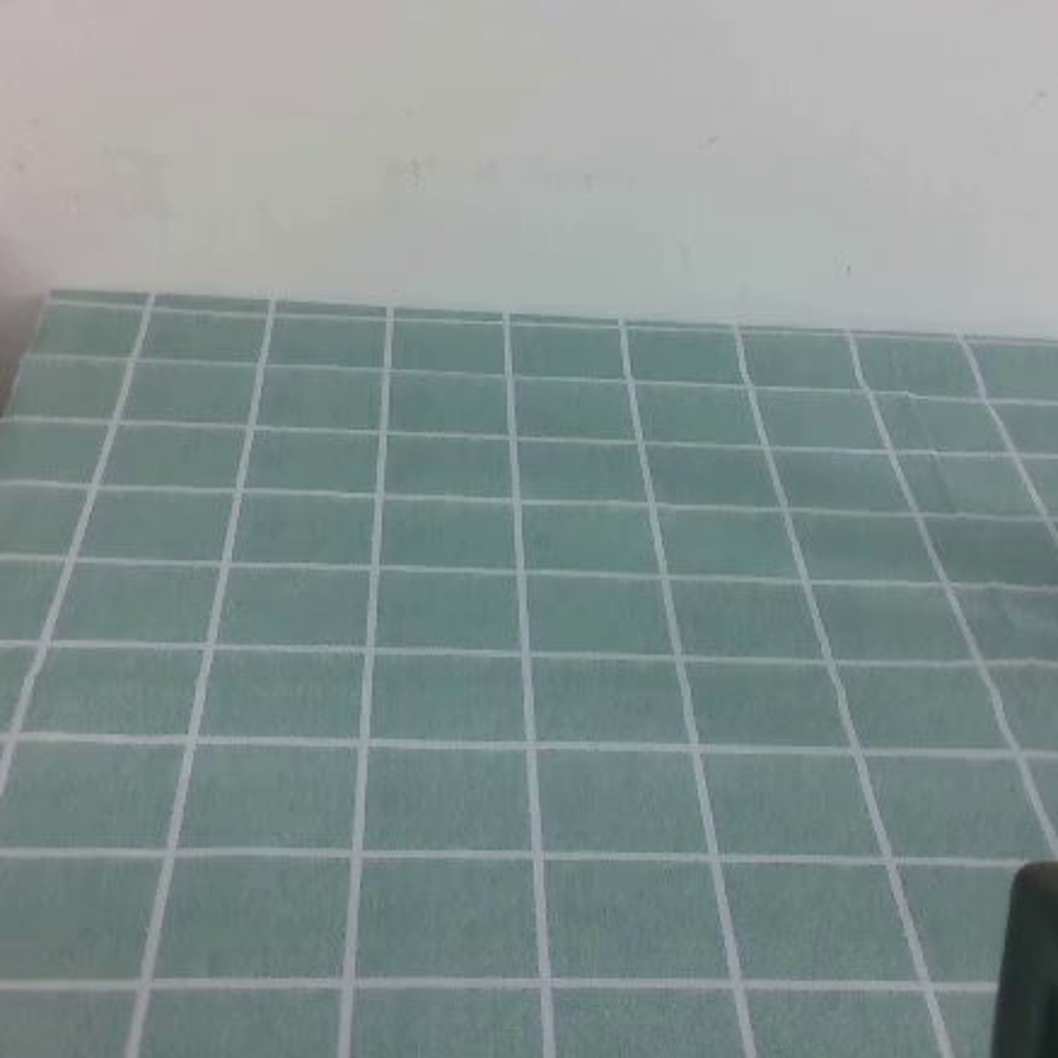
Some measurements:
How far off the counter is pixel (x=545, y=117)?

Its height is 85 mm.

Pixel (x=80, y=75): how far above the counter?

Its height is 89 mm.

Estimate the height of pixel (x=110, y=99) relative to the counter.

Its height is 80 mm.

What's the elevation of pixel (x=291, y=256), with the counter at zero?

It's 18 mm up.

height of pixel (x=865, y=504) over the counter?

It's 0 mm up.

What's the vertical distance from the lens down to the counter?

It's 311 mm up.

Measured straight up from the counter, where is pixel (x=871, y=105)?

Its height is 98 mm.

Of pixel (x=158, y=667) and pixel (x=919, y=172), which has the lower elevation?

Pixel (x=158, y=667) is lower.

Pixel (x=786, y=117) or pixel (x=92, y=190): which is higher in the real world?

Pixel (x=786, y=117) is higher.

